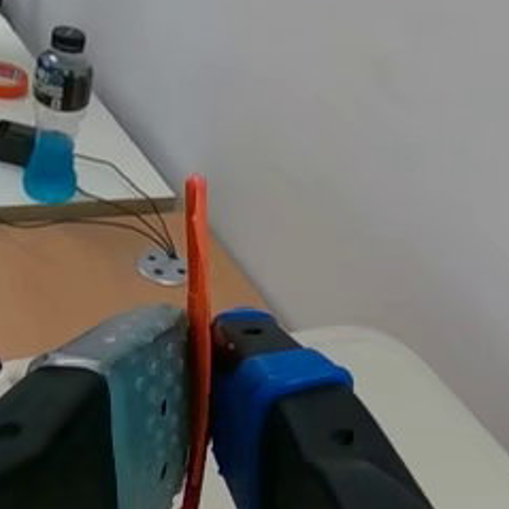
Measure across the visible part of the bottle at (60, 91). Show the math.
Actual span ≈ 22.0 cm
Opposite edges: (45, 200), (70, 28)
Span in the image = √((70 - 45)² + (200 - 28)²) = 174 px
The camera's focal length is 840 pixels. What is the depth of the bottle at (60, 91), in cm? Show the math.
Distance = focal length · actual span / span in the image = 840 · 22.0 / 174 = 106.2 cm
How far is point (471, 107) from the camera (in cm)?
75.9
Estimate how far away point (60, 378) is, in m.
0.10
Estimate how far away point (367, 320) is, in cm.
91.1
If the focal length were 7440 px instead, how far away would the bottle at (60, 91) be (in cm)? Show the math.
Distance = focal length · actual span / span in the image = 7440 · 22.0 / 174 = 940.7 cm
